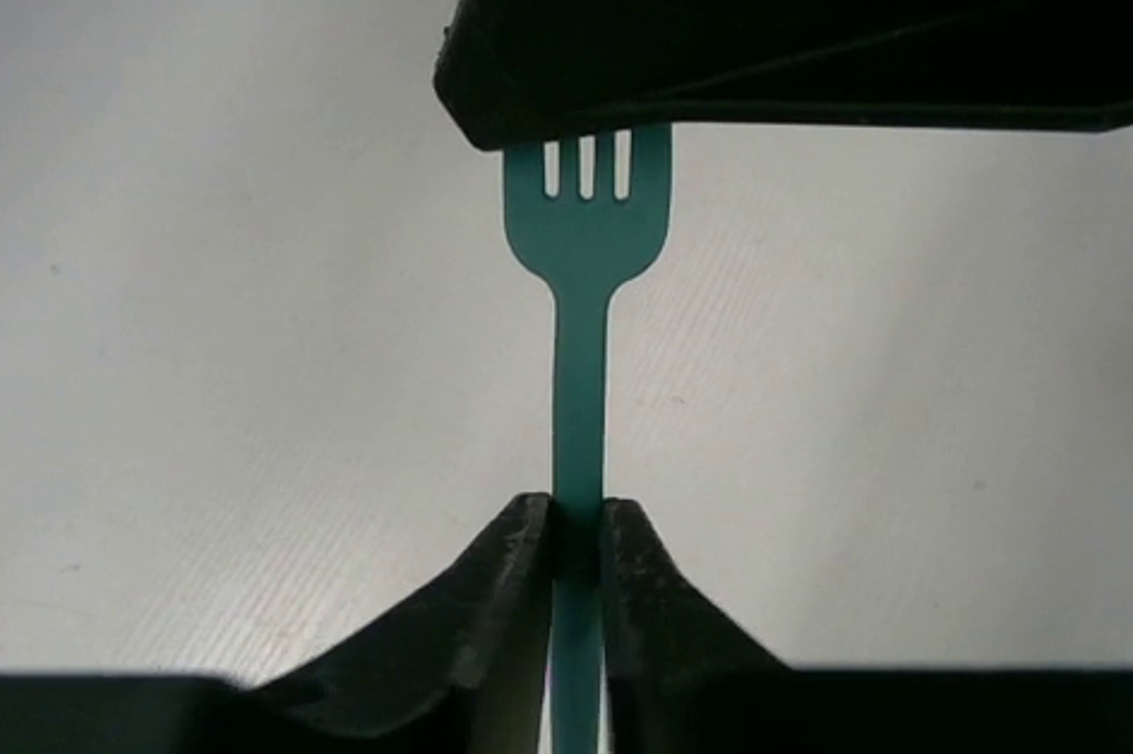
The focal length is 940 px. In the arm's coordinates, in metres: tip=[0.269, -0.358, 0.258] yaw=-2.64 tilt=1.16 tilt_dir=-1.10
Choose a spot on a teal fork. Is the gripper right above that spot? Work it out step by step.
Teal fork: pixel (582, 277)
Going straight down, the gripper lands at: (577, 517)
Error right in the picture ≈ 0.000 m
Error up in the picture ≈ 0.029 m
Picture right, in the arm's axes = (cos(yaw), sin(yaw)) = (cos(-2.64), sin(-2.64)) = (-0.877, -0.481)
Picture up, in the arm's axes = (-sin(yaw), cos(yaw)) = (0.481, -0.877)
Move = error right · picture right + error up · picture up = 0.000 · (-0.877, -0.481) + 0.029 · (0.481, -0.877) = (0.014, -0.025) m
Target = tip + move = (0.269, -0.358) + (0.014, -0.025) = (0.283, -0.383) m
Length of the move = √(0.014² + (-0.025)²) = 0.029 m
Lined up (within 0.02 m)? 0.029 ≥ 0.02, so no
